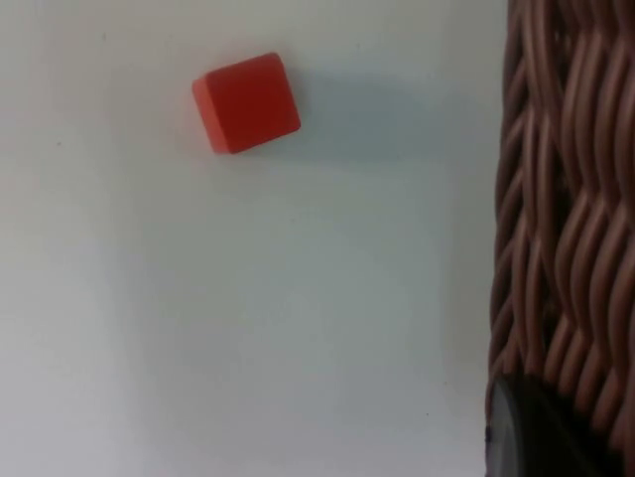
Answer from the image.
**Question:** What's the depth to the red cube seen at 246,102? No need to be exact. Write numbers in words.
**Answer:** Two hundred nineteen millimetres

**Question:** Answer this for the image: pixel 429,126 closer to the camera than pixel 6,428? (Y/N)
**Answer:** N

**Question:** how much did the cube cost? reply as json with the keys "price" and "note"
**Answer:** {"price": null, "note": "can't tell the price from a photo"}

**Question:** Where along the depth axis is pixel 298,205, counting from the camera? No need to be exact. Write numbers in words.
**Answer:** Two hundred sixty-three millimetres

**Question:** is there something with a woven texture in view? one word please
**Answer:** yes

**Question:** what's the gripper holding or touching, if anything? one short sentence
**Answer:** i can't tell, since no gripper fingers are clearly visible in this shot.

